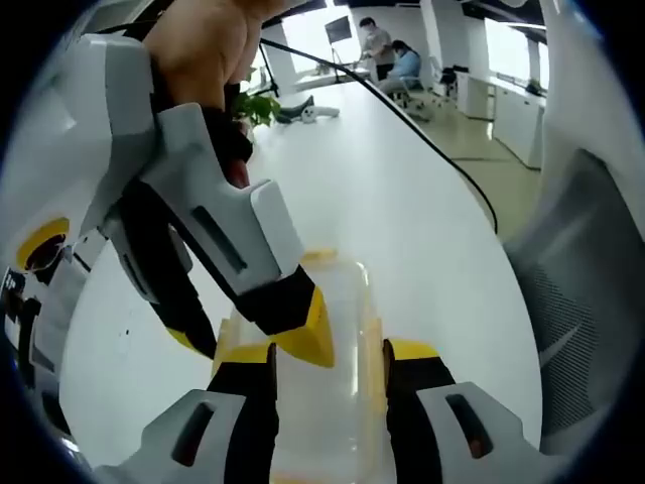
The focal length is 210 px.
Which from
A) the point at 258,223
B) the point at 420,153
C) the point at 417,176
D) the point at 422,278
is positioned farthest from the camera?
the point at 420,153

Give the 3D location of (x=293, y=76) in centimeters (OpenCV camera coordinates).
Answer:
(-71.0, -347.8, 342.0)

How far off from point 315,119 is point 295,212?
1.681 ft

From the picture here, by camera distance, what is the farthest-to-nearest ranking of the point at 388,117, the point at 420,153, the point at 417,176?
the point at 388,117, the point at 420,153, the point at 417,176

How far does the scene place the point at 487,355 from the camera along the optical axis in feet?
0.458

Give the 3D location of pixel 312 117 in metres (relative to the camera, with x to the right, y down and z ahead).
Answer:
(-0.052, -0.435, 0.649)

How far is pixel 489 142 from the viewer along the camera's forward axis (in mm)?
1964

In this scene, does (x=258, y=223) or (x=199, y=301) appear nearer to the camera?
(x=258, y=223)

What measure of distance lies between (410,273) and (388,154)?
282 mm

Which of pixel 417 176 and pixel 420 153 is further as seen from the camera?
pixel 420 153

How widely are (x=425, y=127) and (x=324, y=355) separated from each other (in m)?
3.164

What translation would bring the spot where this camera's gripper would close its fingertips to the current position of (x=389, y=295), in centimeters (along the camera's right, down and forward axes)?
(6.6, 0.4, 8.6)

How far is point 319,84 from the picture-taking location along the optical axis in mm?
3164

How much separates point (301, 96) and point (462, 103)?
9.819 ft

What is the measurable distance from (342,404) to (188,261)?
171 mm

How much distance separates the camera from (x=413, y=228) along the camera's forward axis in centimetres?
26.2

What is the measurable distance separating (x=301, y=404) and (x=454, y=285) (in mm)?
193

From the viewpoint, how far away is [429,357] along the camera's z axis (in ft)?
0.244

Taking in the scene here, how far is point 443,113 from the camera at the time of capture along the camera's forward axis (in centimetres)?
276.5

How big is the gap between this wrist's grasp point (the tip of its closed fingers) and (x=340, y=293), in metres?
0.099

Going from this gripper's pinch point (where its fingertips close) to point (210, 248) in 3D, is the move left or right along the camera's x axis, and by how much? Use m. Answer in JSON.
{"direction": "left", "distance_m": 0.037}

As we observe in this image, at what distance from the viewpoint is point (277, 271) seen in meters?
0.070

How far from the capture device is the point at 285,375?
0.173 m

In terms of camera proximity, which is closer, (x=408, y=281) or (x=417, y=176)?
(x=408, y=281)

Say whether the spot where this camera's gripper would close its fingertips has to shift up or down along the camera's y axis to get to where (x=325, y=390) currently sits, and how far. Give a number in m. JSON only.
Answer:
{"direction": "down", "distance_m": 0.081}

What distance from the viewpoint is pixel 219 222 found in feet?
0.197

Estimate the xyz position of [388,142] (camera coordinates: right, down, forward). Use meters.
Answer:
(0.140, -0.231, 0.440)
